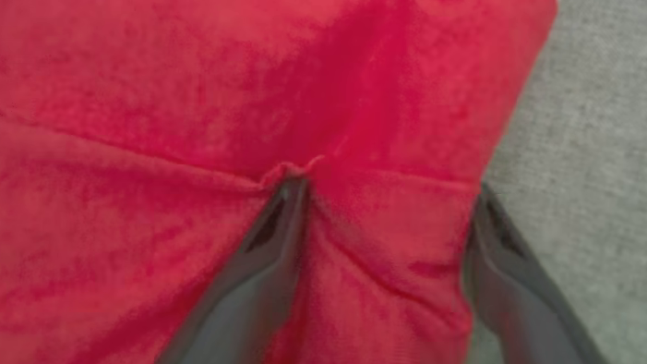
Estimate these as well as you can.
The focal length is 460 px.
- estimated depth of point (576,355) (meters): 0.061
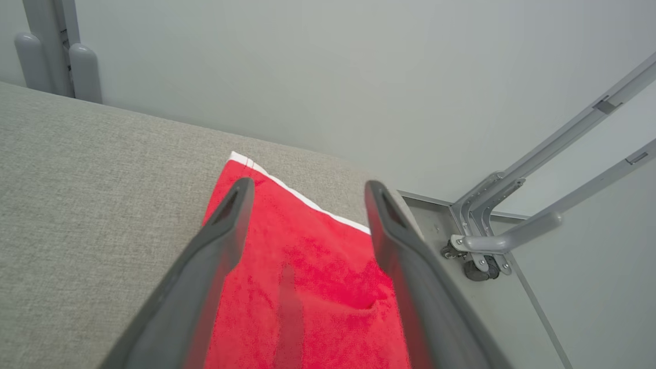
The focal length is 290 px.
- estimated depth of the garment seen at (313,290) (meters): 0.202
